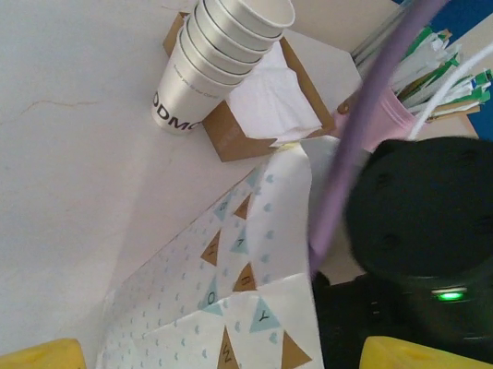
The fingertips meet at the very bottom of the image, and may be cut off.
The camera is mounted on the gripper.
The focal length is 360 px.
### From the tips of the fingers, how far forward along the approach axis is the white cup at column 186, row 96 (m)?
0.356

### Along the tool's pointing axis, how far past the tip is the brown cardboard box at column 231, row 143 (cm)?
39.9

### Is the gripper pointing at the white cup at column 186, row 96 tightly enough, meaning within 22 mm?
nope

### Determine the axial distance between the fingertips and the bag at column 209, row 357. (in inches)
1.4

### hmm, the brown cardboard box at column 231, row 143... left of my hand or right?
right

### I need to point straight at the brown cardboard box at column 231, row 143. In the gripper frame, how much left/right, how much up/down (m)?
right 0.015, down 0.041

